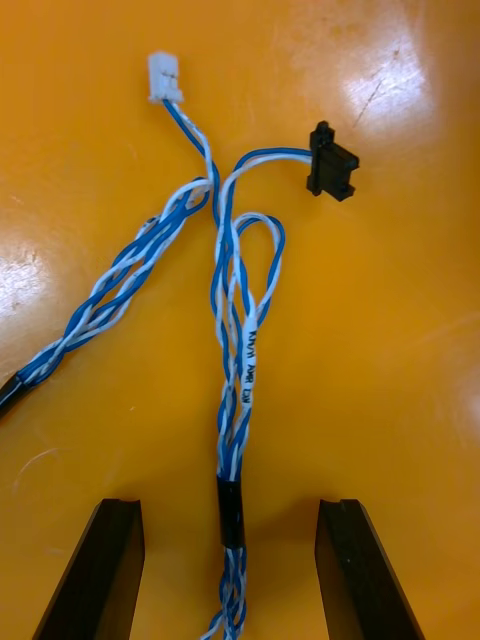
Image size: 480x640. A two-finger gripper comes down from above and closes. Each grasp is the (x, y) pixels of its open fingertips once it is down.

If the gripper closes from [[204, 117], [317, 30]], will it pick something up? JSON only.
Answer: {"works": false, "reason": "misses"}

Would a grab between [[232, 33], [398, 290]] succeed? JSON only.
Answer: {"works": true}

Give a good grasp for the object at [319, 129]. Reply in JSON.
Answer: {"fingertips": [[260, 216], [384, 123]]}

